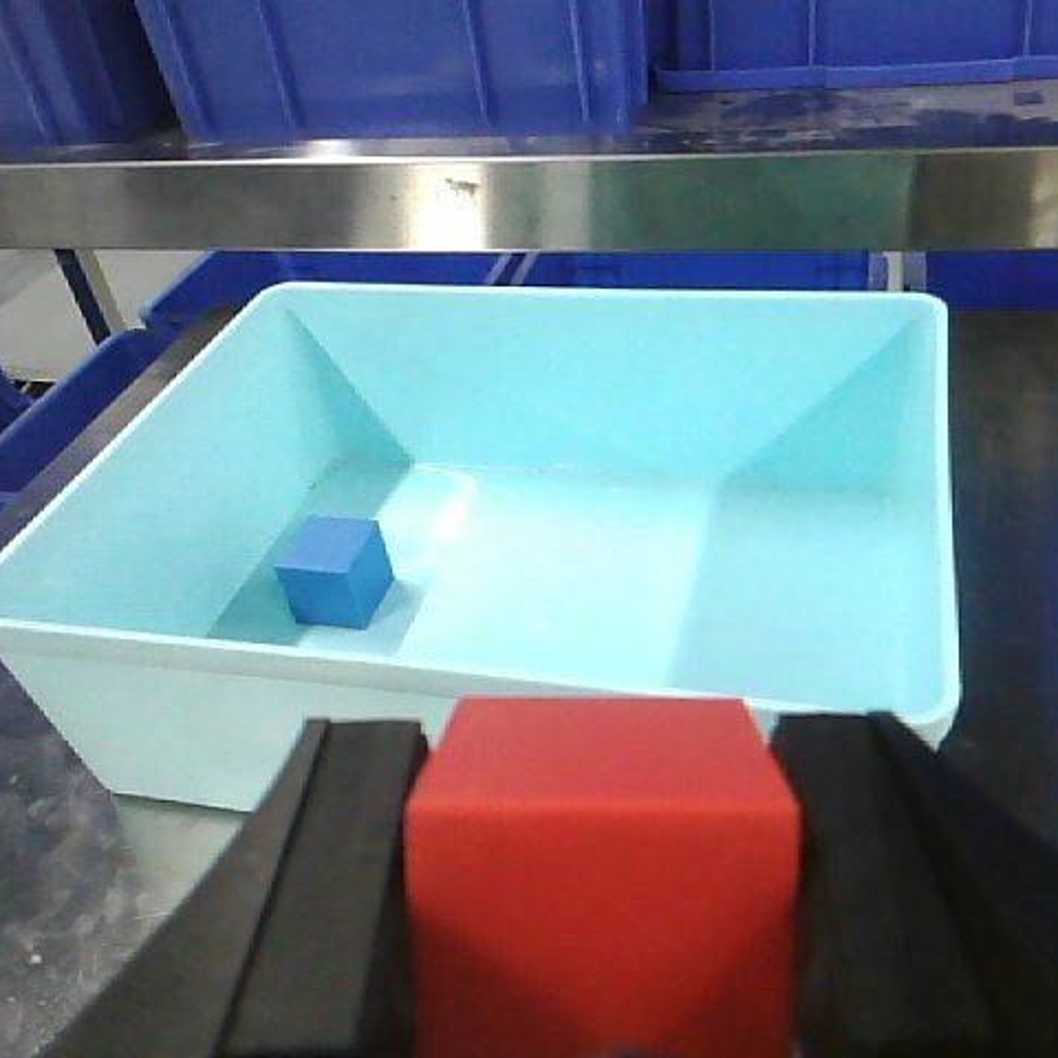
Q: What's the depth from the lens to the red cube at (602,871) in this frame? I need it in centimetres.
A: ~9.3 cm
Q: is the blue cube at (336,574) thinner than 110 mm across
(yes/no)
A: yes
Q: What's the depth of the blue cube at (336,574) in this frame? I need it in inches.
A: ~18.1 in
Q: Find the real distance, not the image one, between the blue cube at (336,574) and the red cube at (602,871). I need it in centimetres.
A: ~38.4 cm
